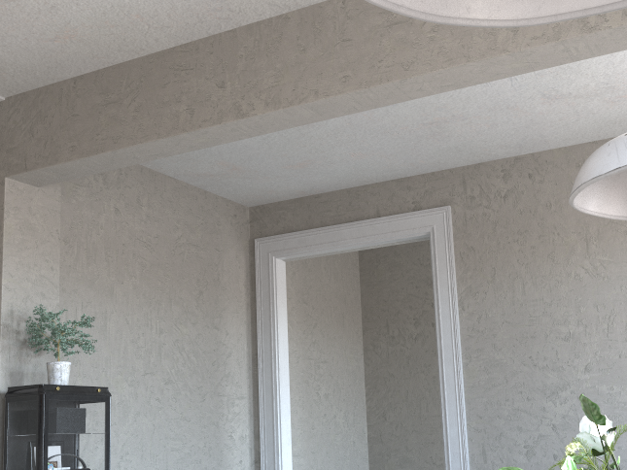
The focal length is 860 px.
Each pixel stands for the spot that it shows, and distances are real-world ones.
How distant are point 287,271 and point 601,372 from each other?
3.44m

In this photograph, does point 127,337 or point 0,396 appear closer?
point 0,396

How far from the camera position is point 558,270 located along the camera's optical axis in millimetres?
6680

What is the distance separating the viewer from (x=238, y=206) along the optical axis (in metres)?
8.11

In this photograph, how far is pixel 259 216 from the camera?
8177mm

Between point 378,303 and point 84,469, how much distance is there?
213 inches

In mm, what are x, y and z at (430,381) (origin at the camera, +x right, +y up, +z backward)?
(1301, -1632, -9492)

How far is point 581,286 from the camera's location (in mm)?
6567

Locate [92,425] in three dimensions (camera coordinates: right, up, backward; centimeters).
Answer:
(-132, -115, -516)

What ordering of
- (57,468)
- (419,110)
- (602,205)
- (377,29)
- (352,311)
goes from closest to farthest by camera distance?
1. (602,205)
2. (377,29)
3. (57,468)
4. (419,110)
5. (352,311)

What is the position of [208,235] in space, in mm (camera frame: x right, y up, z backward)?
(-919, -7, -7605)

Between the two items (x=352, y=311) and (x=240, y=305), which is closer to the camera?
(x=240, y=305)

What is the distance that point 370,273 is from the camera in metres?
10.1

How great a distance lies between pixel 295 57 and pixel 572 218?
10.3ft

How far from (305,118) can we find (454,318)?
294cm

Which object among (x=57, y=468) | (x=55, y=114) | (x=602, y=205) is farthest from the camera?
(x=55, y=114)

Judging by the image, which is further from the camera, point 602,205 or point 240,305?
point 240,305

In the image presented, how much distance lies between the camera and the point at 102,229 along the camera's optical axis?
21.1 feet

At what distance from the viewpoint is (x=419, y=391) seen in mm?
9533

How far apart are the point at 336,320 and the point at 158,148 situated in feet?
15.9

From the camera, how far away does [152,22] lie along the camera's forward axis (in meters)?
4.68

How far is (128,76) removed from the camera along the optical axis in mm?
5090

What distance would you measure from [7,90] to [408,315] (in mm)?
5535
